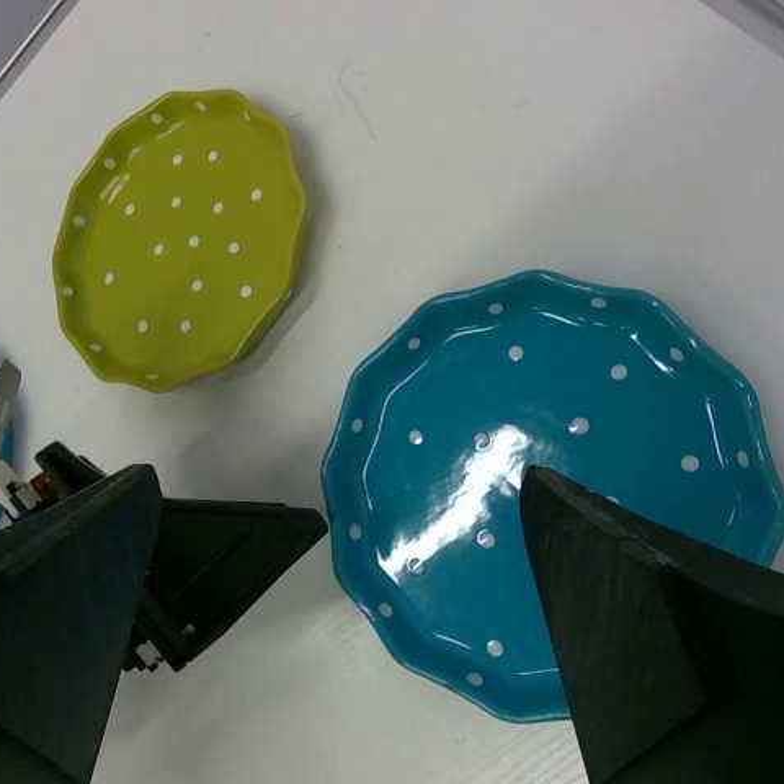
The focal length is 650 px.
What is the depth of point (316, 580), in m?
0.34
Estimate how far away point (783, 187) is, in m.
0.28
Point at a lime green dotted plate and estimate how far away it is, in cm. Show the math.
Position in the image: (180, 236)
Endpoints: (146, 387), (213, 91)
Span in pixels = sqrt((213 - 146)**2 + (387 - 91)**2) = 303 px
Actual span ~ 18.7 cm
Distance = focal length * actual span / span in pixels = 650 * 18.7 / 303 = 40.1 cm
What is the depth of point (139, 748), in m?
0.38
